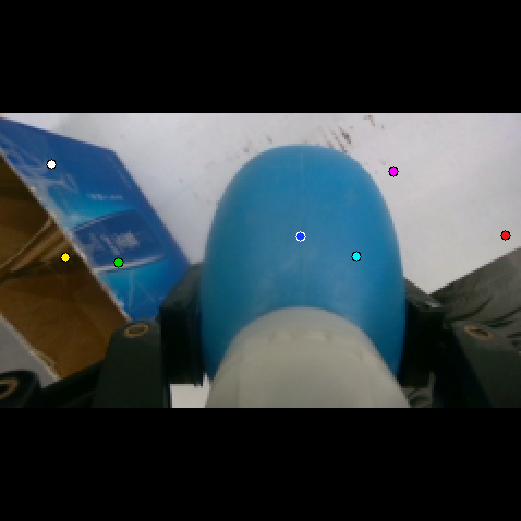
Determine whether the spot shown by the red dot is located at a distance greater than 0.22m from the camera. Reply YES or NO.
YES
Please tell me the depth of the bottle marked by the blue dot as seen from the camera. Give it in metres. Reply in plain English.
0.073m from the camera.
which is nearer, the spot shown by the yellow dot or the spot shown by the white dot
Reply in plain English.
The spot shown by the white dot is closer to the camera.
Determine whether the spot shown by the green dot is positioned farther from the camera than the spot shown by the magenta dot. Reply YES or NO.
NO
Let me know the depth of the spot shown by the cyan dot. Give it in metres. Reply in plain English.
Somewhere near 0.073m.
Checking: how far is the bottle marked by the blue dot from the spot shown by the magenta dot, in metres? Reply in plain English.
Somewhere around 0.321m.
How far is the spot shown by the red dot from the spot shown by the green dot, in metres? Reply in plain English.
The distance is about 0.456m.
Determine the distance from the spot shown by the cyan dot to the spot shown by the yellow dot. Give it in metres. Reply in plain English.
The distance is about 0.333m.
